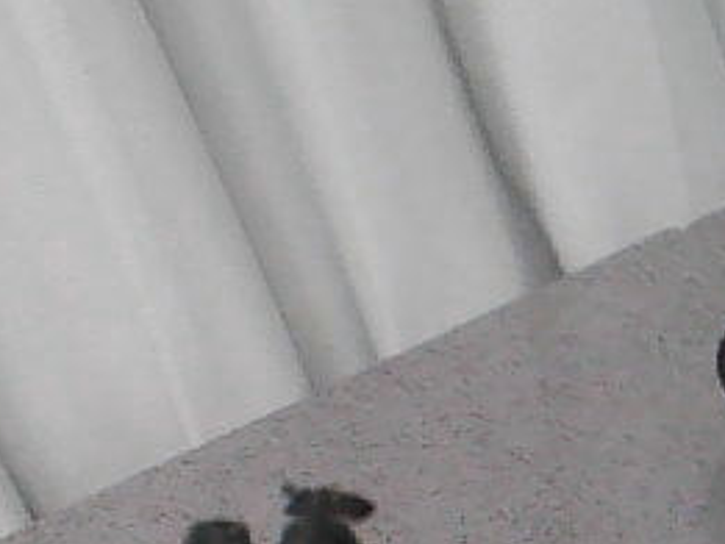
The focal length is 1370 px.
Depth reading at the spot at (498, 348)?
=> 71.3 cm
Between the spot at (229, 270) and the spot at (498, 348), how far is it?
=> 14.7 cm
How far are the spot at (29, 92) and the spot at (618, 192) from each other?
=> 32.3 cm
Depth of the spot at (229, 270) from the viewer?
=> 66.9 cm
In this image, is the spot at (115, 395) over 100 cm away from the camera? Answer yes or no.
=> No
